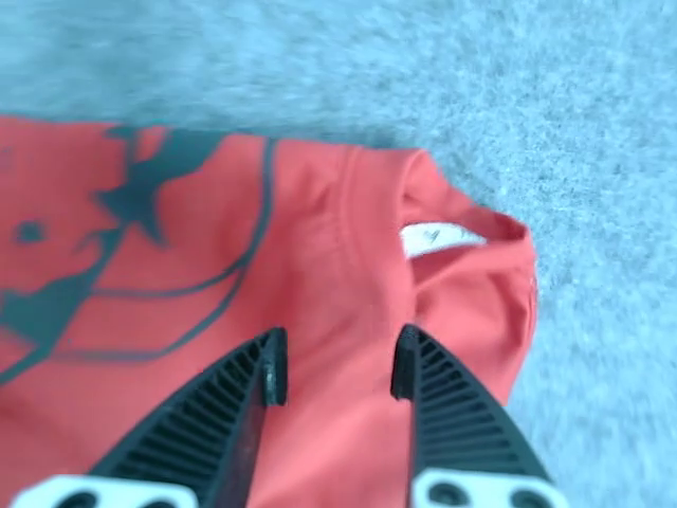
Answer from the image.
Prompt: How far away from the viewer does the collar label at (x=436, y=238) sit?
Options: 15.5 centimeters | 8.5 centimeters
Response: 15.5 centimeters

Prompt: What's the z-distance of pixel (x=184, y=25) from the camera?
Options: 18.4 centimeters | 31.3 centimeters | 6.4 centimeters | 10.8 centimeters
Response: 18.4 centimeters

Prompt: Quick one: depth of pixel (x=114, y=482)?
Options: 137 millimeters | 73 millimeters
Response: 73 millimeters

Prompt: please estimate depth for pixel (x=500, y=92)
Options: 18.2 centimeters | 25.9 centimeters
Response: 18.2 centimeters

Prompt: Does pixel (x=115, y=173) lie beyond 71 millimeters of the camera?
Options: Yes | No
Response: Yes

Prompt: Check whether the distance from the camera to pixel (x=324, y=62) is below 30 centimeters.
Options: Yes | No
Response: Yes

